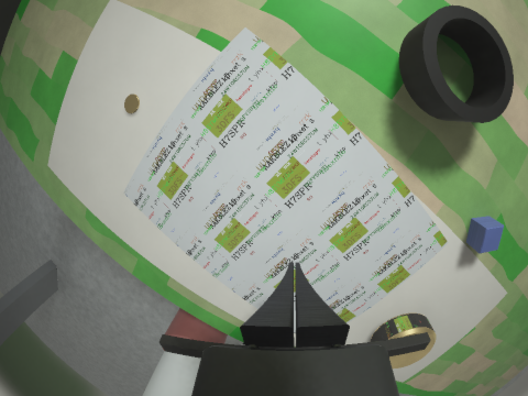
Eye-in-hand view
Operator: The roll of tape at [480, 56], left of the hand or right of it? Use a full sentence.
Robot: For alignment with the roll of tape at [480, 56], the direction of travel is right.
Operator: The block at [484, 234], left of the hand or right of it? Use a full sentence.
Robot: For alignment with the block at [484, 234], the direction of travel is right.
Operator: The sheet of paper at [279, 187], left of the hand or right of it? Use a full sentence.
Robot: For alignment with the sheet of paper at [279, 187], the direction of travel is left.
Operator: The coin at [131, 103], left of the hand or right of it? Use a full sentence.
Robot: For alignment with the coin at [131, 103], the direction of travel is left.
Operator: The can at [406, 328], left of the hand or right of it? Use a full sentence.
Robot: For alignment with the can at [406, 328], the direction of travel is right.
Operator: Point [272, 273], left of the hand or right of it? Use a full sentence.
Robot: For alignment with point [272, 273], the direction of travel is left.
